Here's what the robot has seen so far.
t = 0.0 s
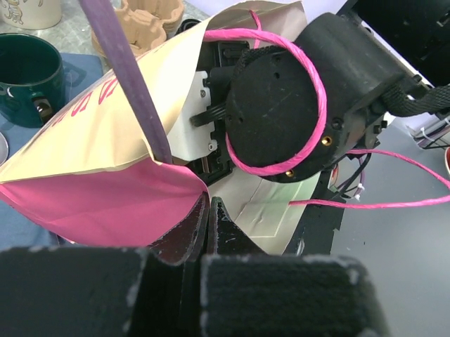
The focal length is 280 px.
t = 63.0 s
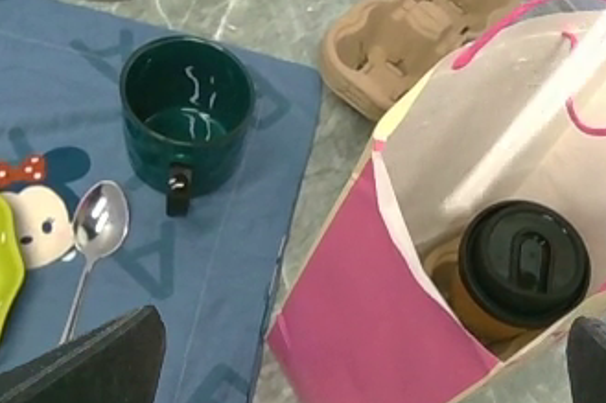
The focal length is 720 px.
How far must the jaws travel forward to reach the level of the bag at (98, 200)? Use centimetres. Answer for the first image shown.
2.4 centimeters

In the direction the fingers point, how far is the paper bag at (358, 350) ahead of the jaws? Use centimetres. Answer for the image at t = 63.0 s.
11.4 centimeters

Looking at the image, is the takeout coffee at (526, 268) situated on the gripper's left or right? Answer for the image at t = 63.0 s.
Right

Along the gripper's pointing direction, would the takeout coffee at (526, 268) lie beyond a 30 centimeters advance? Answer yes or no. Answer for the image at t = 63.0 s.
No

